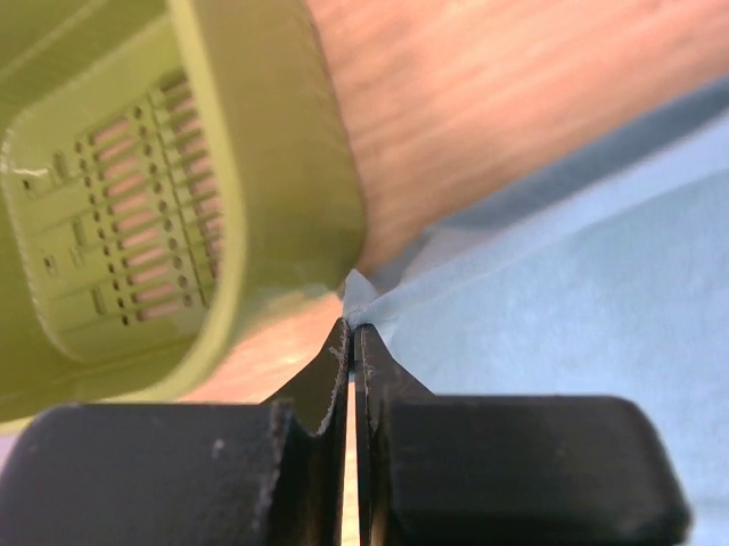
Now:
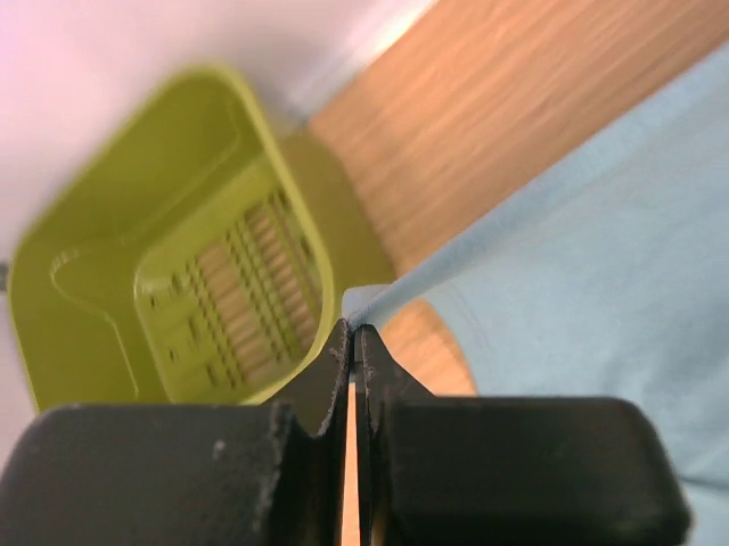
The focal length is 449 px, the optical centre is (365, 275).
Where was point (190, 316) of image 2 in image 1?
[76, 216]
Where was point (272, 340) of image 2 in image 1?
[182, 274]
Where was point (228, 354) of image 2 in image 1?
[122, 278]
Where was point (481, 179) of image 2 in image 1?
[526, 102]
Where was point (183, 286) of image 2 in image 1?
[70, 170]
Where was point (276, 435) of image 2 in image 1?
on the gripper
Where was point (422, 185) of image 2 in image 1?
[432, 93]
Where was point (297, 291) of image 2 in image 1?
[221, 215]
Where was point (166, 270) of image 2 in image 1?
[48, 142]
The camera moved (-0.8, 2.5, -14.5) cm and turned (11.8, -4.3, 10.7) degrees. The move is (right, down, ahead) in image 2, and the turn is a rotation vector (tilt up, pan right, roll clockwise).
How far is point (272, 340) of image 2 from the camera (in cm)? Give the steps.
Same point in image 1: (182, 274)
Lens distortion: small
With the camera's turn undone = (182, 274) rotated by (-11.8, 4.3, -10.7) degrees = (227, 397)
Disparity in y = 397 - 340 = 57 px
Pixels from centre = 397 - 275 = 122 px
Depth = (focal length * move down - pixels from centre * move ahead) / disparity = (449 * 2.5 - 122 * (-14.5)) / 57 = (1122.5 - (-1769)) / 57 = 2891.5 / 57 = 50.7 cm
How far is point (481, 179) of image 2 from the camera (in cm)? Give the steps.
Same point in image 1: (526, 102)
Lens distortion: small
With the camera's turn undone = (526, 102) rotated by (-11.8, 4.3, -10.7) degrees = (528, 170)
Disparity in x = 528 - 481 = 47 px
Pixels from centre = 528 - 365 = 163 px
Depth = (focal length * move right - pixels from centre * move ahead) / disparity = (449 * (-0.8) - 163 * (-14.5)) / 47 = (-359.2 - (-2363.5)) / 47 = 2004.3 / 47 = 42.6 cm
